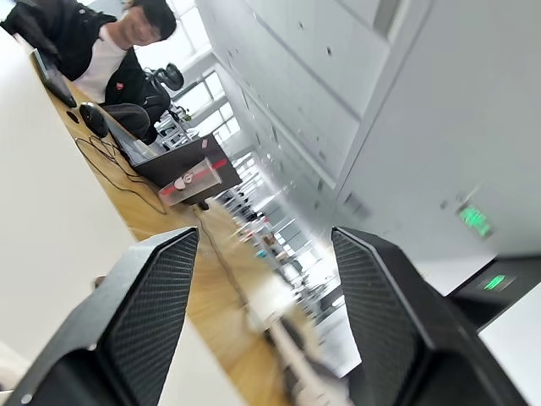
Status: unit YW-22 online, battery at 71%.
Estimate the true distance between the spot at [155, 329] and the dark laptop seen at [182, 169]. Answer in centimeters. Answer in JSON.
=> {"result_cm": 72.3}
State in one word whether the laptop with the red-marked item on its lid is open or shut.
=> Open
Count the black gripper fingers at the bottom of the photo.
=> There are two black gripper fingers.
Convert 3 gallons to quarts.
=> 12 quarts
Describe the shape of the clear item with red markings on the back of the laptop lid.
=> It is roughly rectangular.
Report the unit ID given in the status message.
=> YW-22
The dark laptop seen at [182, 169] and the spot at [17, 329]: which one is nearer to the camera? Answer in JSON.
=> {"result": "spot at [17, 329]"}
